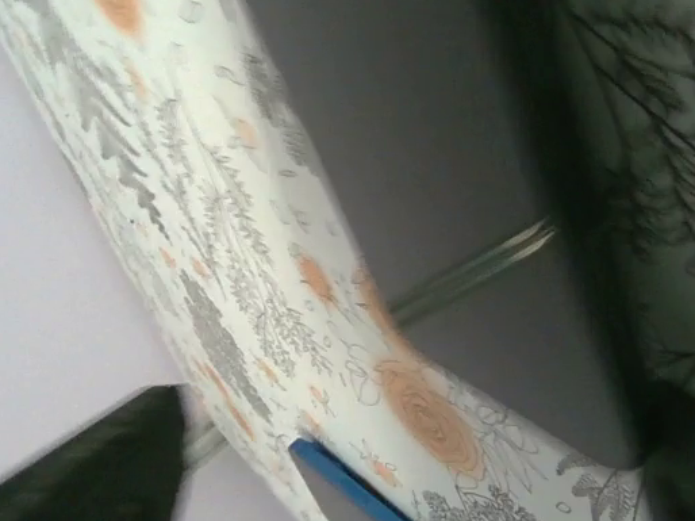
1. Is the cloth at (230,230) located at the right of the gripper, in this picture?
no
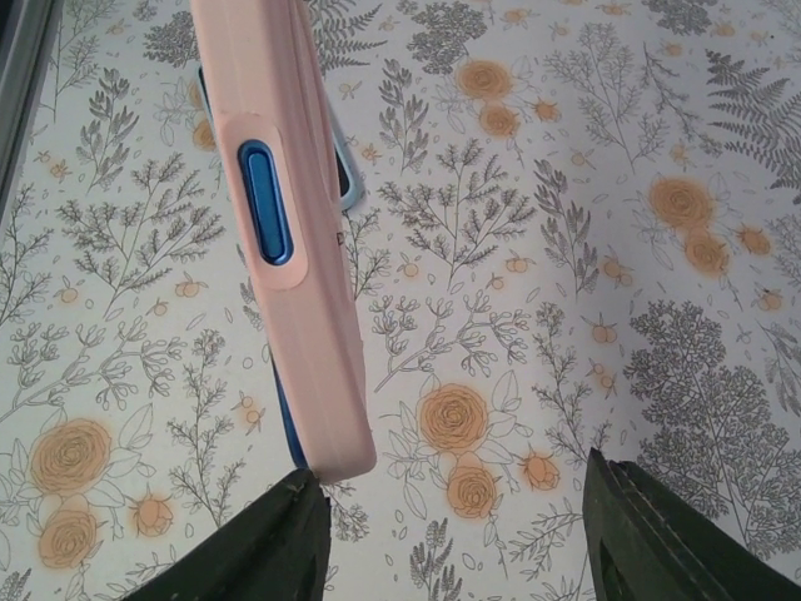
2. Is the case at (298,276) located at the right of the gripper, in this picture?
no
